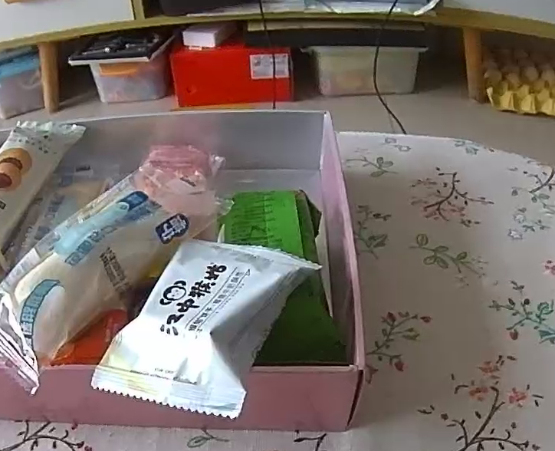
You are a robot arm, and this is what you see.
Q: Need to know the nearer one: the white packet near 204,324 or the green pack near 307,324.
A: white packet
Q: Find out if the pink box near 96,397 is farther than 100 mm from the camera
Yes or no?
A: Yes.
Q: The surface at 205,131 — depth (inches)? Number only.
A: 14.2
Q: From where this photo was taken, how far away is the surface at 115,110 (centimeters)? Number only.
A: 112.3
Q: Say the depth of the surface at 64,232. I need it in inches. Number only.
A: 9.3
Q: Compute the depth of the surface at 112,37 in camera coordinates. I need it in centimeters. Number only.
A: 105.7
